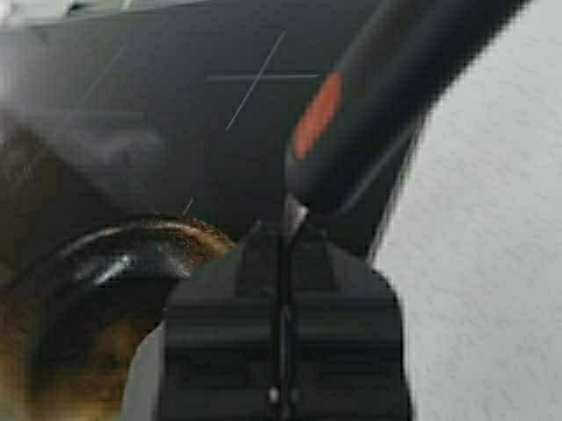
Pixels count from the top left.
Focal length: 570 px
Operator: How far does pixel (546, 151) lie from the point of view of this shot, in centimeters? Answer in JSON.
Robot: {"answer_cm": 37.1}
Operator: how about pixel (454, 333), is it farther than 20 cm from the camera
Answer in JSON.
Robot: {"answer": true}
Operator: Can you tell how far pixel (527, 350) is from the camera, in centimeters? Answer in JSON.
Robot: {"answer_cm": 30.5}
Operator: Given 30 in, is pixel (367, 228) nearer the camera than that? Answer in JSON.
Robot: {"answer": true}
